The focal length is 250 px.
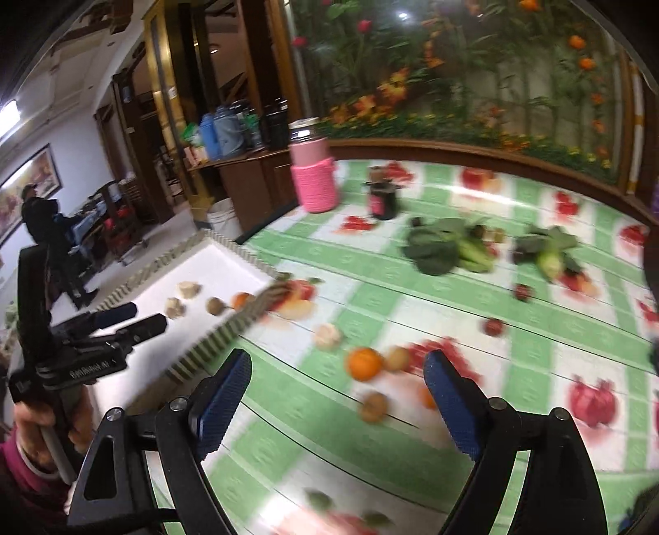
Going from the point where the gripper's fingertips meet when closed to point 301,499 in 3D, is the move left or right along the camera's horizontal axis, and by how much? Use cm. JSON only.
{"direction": "left", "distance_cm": 2.8}

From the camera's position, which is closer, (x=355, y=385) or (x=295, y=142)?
(x=355, y=385)

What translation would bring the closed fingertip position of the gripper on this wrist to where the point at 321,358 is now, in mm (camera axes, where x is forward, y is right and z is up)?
(115, -15, -38)

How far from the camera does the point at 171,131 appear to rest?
1.526 meters

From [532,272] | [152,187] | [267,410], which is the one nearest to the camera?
[267,410]

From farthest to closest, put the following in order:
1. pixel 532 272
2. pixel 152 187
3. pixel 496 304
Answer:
pixel 152 187 → pixel 532 272 → pixel 496 304

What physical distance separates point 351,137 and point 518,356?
1284mm

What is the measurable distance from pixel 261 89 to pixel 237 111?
23.2 cm

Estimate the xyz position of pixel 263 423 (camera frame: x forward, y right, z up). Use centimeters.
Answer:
(19.5, -6.5, -12.5)

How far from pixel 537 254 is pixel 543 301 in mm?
77

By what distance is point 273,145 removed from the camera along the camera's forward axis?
4.232 feet

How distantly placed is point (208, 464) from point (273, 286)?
0.682ft

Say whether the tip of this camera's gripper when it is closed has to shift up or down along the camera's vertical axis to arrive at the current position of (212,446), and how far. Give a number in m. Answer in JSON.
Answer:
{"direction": "down", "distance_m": 0.019}

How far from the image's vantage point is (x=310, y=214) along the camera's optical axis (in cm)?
49.1

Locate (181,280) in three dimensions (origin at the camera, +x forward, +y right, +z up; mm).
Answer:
(357, -252, 4)

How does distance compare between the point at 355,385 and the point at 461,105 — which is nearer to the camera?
the point at 355,385

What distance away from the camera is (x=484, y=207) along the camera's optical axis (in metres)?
0.415

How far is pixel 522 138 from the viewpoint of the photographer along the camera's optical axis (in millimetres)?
771

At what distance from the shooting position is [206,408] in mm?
69

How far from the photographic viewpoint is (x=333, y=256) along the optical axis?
0.368 meters

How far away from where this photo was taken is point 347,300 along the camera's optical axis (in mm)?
299

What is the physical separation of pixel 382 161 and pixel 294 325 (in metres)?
0.431

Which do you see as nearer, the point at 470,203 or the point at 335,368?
the point at 335,368

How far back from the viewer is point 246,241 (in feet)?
1.451

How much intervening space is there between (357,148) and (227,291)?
1.104m

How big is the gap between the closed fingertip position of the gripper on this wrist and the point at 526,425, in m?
0.097

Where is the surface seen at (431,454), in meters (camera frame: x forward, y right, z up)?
(0.156, 0.074, -0.134)
